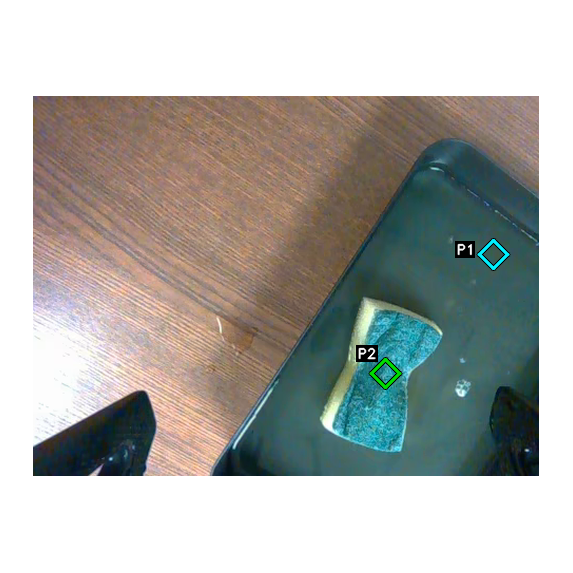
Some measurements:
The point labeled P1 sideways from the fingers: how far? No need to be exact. Right: 12cm.
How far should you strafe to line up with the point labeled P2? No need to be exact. Right: 4cm.
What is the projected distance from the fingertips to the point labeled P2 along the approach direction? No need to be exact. About 10cm.
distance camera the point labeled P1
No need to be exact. About 25cm.
